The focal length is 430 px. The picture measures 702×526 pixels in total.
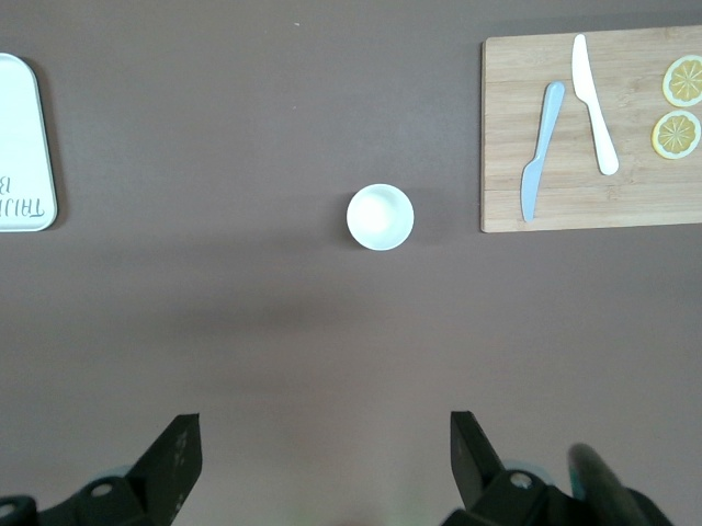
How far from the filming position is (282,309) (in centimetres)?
59.3

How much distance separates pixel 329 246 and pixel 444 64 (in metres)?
0.275

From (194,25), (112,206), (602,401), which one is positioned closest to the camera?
(194,25)

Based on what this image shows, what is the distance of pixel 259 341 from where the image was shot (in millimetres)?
602

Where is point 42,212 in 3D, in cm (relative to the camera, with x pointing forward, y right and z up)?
(56.3, -41.7, 7.1)

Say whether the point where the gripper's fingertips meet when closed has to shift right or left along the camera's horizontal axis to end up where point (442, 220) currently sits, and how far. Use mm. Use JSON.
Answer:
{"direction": "right", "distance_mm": 130}

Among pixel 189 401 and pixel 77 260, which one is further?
pixel 189 401

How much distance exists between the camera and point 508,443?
2.072ft

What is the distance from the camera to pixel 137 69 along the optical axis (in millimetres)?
533

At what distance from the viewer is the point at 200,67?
1.746ft

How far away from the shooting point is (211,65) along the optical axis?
53.1 centimetres

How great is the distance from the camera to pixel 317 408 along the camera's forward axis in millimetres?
621

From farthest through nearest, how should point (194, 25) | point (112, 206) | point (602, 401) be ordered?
point (602, 401)
point (112, 206)
point (194, 25)

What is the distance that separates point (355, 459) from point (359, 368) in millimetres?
148

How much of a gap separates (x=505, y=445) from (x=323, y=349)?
311mm

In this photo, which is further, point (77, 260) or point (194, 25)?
point (77, 260)

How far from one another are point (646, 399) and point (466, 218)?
384 mm

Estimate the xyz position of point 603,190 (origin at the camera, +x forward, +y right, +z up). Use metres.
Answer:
(0.549, 0.326, 0.097)

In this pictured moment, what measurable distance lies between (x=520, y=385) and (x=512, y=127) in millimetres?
360

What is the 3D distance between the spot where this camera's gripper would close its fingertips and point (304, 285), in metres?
0.428

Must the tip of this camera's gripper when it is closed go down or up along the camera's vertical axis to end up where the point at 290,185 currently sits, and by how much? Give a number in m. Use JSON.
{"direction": "up", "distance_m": 0.164}

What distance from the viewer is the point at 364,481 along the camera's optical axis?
2.116 ft

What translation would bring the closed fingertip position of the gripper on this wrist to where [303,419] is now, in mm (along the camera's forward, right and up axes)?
(461, -63, -168)

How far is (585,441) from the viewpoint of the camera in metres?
0.631

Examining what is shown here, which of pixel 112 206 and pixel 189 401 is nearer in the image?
pixel 112 206

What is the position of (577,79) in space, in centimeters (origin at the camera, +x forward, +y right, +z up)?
(52.6, 28.0, 23.2)

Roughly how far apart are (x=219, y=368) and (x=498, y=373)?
40.1 cm
